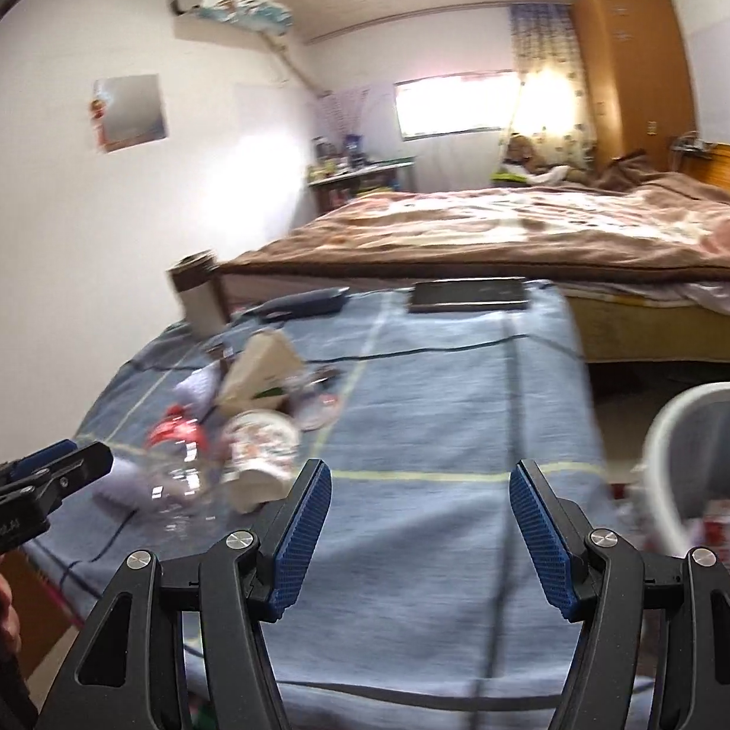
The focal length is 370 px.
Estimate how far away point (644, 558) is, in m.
0.07
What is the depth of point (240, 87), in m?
1.50
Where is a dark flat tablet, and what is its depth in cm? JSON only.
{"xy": [470, 295], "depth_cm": 46.2}
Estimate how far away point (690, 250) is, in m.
0.67
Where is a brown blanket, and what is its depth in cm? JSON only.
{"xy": [544, 233], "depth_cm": 91.8}
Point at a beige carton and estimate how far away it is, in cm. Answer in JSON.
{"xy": [260, 364], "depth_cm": 30.0}
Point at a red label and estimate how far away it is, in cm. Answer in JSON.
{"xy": [175, 431], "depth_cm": 23.7}
